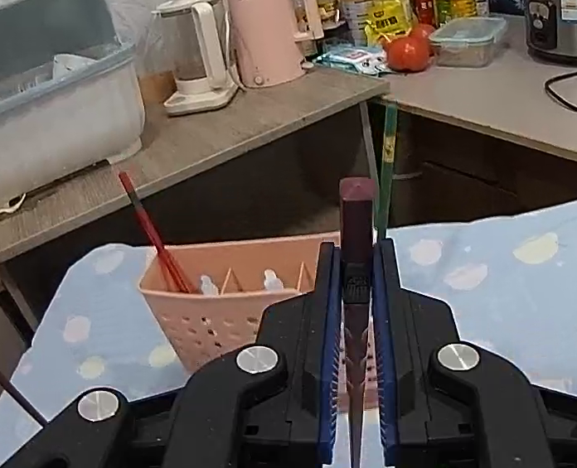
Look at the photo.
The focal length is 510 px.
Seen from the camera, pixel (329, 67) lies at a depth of 109.3 cm.
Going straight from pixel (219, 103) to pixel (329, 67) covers 27.2 cm.
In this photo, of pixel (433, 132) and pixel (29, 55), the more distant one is pixel (433, 132).
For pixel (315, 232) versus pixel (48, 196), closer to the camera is pixel (48, 196).
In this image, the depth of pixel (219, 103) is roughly 99.7 cm.
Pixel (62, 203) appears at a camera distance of 78.5 cm.
